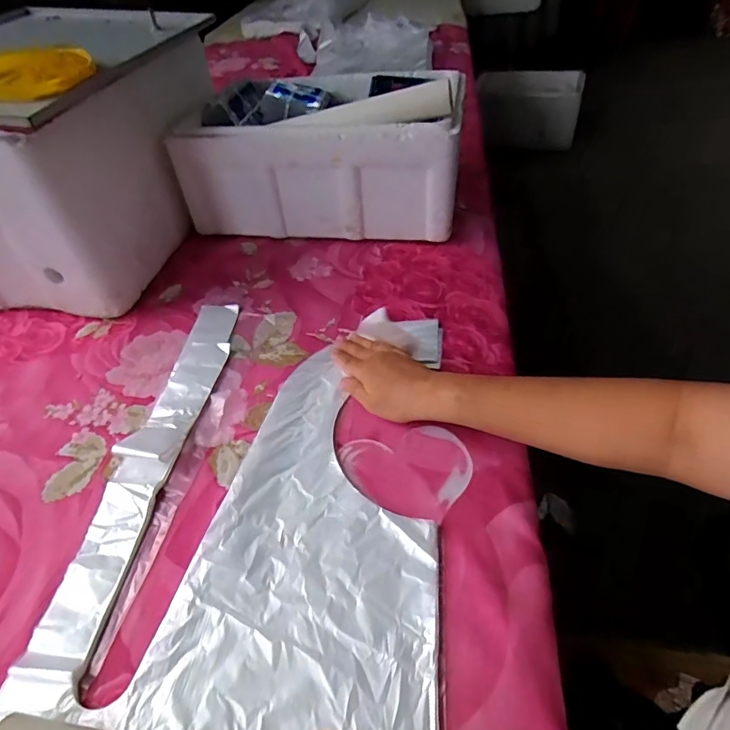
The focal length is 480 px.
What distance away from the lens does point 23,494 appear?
44.0cm

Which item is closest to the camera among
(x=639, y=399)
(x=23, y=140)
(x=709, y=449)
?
(x=709, y=449)

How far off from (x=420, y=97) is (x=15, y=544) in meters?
0.632

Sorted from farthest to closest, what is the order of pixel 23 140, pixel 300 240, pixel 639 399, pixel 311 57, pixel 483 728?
1. pixel 311 57
2. pixel 300 240
3. pixel 23 140
4. pixel 639 399
5. pixel 483 728

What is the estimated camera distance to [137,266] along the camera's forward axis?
2.025ft

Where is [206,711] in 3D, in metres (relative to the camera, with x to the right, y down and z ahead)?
(-0.108, 0.236, 0.310)

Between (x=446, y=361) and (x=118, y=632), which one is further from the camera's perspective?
(x=446, y=361)

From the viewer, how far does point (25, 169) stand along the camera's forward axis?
475mm

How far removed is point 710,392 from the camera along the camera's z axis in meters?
0.345

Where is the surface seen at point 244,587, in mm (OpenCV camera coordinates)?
(-96, 177, 367)

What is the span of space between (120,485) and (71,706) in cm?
17.3

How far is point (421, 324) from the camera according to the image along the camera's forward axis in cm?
56.3

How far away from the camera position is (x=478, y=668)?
1.055 ft

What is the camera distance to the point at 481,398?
0.414m

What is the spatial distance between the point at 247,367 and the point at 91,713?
1.105ft

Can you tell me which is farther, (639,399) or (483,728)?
(639,399)

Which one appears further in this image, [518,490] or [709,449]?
[518,490]

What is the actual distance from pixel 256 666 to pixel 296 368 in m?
0.289

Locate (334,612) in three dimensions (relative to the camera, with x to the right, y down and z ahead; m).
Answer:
(-0.023, 0.189, 0.353)

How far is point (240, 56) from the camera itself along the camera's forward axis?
1.455 meters

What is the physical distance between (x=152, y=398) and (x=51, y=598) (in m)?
0.215

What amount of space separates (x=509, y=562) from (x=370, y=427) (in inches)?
6.95

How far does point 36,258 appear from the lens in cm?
55.2
